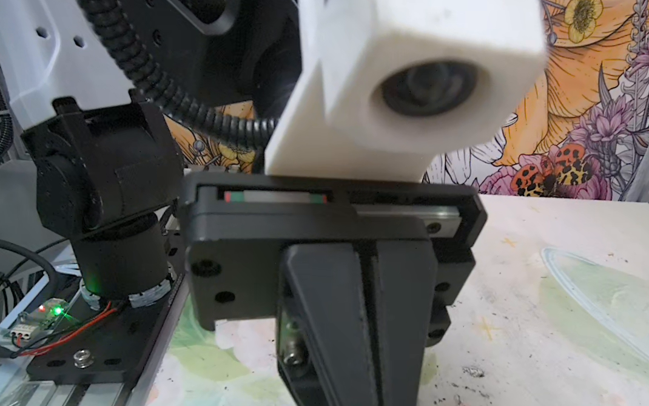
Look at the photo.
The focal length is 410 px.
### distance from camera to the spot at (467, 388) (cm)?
29.3

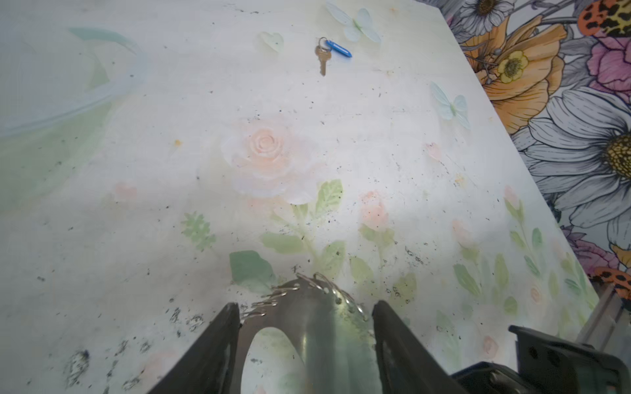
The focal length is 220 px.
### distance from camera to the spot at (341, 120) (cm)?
31.3

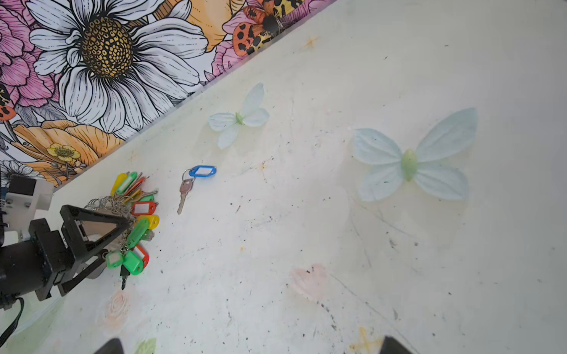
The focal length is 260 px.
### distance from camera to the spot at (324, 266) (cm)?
24.5

